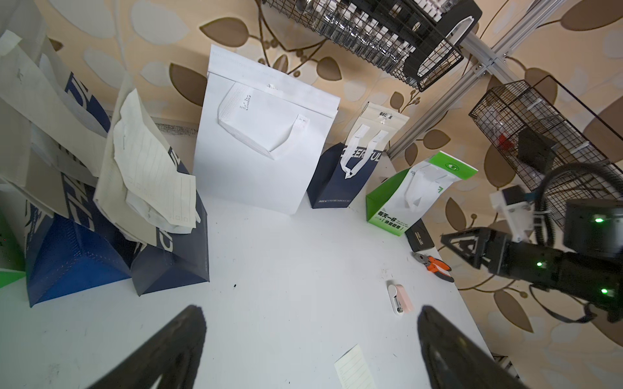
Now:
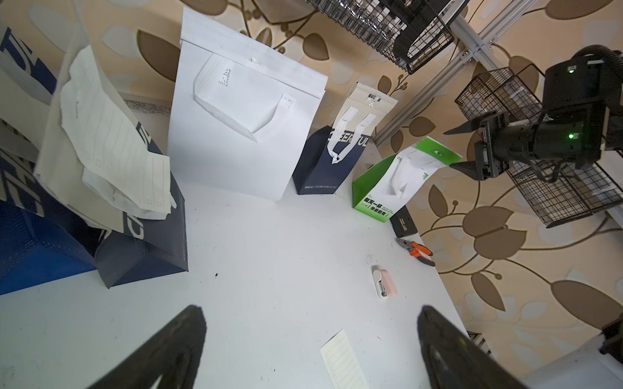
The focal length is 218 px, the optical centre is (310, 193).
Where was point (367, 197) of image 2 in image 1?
[381, 211]
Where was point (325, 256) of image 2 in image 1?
[339, 270]
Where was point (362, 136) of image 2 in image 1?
[375, 152]
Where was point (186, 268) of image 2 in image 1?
[207, 279]
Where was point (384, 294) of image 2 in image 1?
[399, 309]
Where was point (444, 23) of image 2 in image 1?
[452, 44]
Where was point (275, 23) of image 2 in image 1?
[291, 50]
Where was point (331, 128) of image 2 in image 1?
[344, 145]
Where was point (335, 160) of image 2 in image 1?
[348, 175]
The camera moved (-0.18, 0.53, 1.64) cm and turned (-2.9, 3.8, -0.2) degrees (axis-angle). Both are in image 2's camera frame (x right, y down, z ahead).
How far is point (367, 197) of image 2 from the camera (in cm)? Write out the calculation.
Same point in image 1: (381, 211)
Lens distortion: small
Without the rotation = (381, 211) rotated by (2.9, -3.8, 0.2) degrees = (365, 200)
Shift in y = 200 - 197 = 3 px, too small to triangulate
Estimated depth: about 59.9 cm
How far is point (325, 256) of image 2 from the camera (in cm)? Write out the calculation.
Same point in image 1: (339, 270)
Lens distortion: small
Without the rotation = (339, 270) rotated by (2.9, -3.8, 0.2) degrees = (324, 257)
Shift in x = 324 - 325 = -1 px, too small to triangulate
Estimated depth: about 50.3 cm
